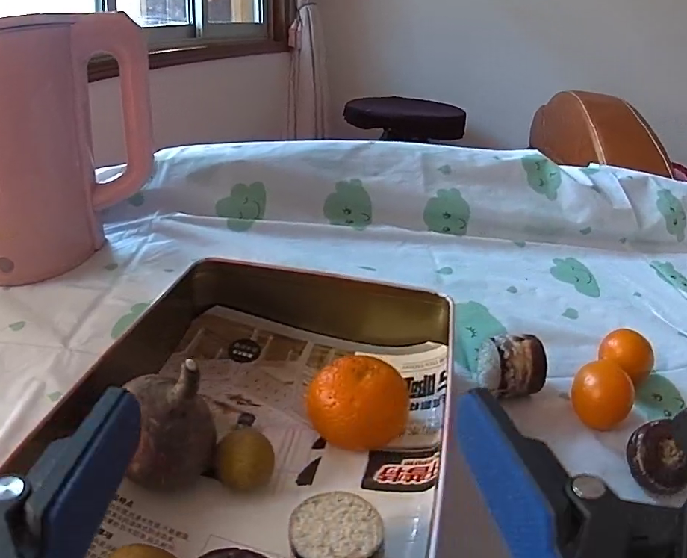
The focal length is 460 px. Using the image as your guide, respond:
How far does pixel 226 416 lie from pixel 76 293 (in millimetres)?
170

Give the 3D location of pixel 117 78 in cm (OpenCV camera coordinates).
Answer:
(-67.1, -61.0, 116.3)

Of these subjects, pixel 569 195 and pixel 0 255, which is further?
pixel 569 195

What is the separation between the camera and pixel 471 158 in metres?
0.438

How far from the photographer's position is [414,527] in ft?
0.534

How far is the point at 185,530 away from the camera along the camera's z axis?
0.155 m

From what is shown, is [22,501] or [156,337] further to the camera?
[156,337]

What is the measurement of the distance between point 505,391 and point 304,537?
0.134m

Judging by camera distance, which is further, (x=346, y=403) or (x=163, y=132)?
(x=163, y=132)

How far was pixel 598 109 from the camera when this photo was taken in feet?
4.163

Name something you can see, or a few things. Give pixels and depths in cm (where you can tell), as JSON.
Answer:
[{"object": "pink tin", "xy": [429, 508]}, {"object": "dark stool", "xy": [403, 112], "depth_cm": 199.4}, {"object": "pink kettle", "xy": [33, 164], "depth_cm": 28.0}, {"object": "brown stemmed fruit", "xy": [168, 441], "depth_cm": 15.4}]

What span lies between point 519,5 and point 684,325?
236.2 centimetres

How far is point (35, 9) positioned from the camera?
0.879 metres

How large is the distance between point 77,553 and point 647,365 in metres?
0.291

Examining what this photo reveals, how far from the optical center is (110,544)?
14.2cm

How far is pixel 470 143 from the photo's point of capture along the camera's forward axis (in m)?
2.436

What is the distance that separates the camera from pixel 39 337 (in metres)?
0.246

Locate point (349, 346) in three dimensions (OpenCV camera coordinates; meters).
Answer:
(0.004, 0.039, 0.266)
